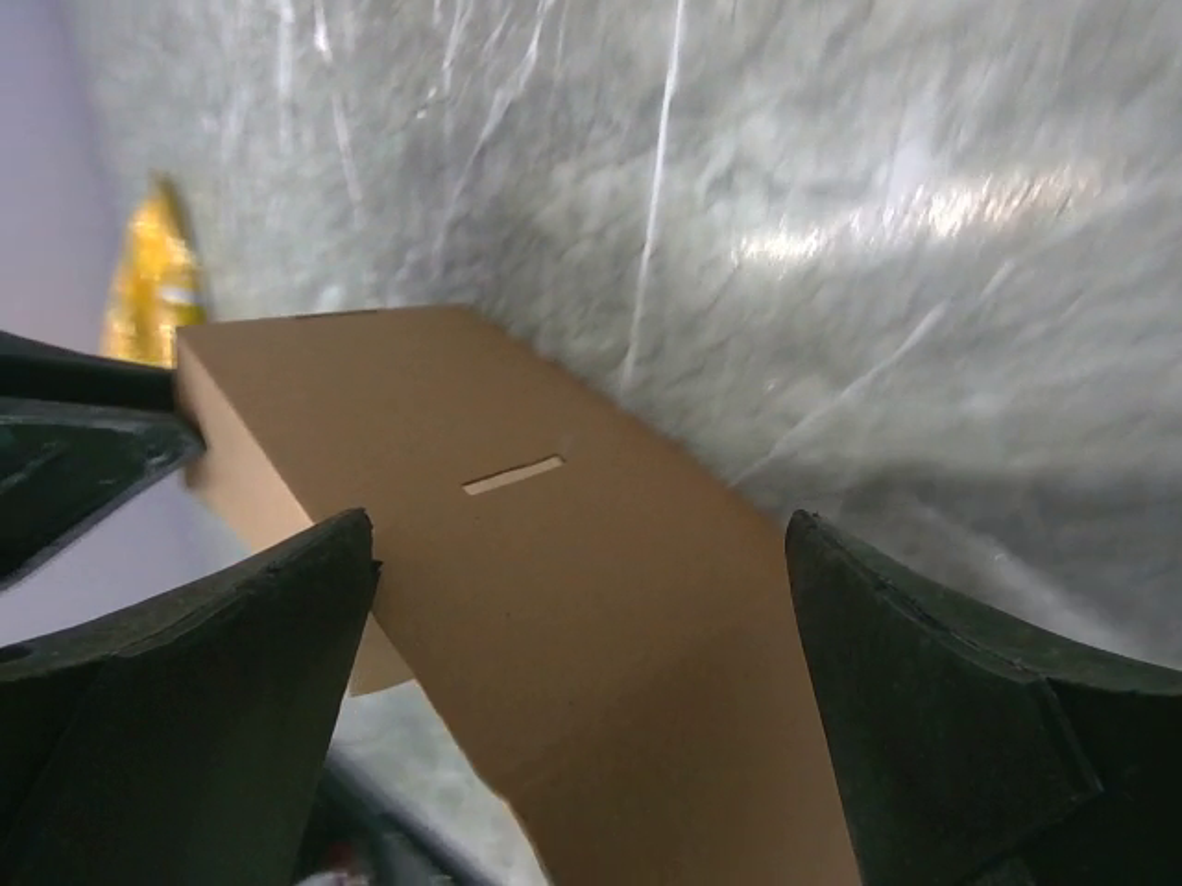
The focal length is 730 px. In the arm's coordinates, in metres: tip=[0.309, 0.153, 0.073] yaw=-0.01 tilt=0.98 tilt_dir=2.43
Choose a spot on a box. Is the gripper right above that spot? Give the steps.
Box: at (584, 604)
Going straight down, the gripper lands at: (769, 462)
Error right in the image ≈ 0.005 m, ignoring height (the point only appears left of the landing spot because of the viewpoint)
Error up in the image ≈ -0.014 m
Image right, in the arm's axes = (cos(yaw), sin(yaw)) = (cos(-0.01), sin(-0.01)) = (1.000, -0.010)
Image up, in the arm's axes = (-sin(yaw), cos(yaw)) = (0.010, 1.000)
Move = error right × image right + error up × image up = 0.005 × (1.000, -0.010) + (-0.014) × (0.010, 1.000) = (0.005, -0.014) m
Target = tip + move = (0.309, 0.153) + (0.005, -0.014) = (0.314, 0.139) m
Length of the move = √(0.005² + (-0.014)²) = 0.015 m
Lined up (within 0.02 m)? 0.015 < 0.02, so yes
